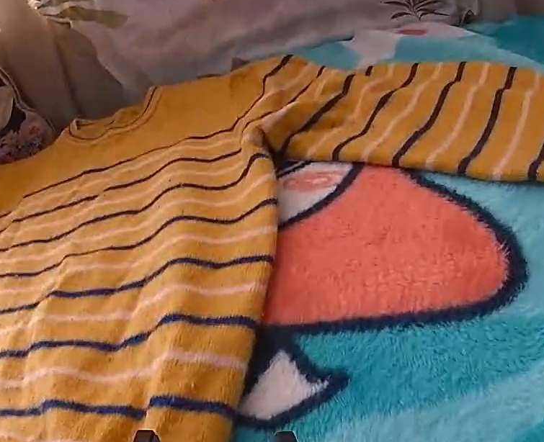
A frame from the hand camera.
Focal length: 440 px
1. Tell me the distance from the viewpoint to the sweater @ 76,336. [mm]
About 217 millimeters.
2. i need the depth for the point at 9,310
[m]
About 0.262 meters.
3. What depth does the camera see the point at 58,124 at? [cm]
About 59.7 centimeters.
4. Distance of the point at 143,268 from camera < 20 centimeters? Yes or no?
No.
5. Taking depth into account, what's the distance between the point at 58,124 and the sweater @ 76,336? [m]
About 0.482 meters.
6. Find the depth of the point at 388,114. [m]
About 0.301 meters.
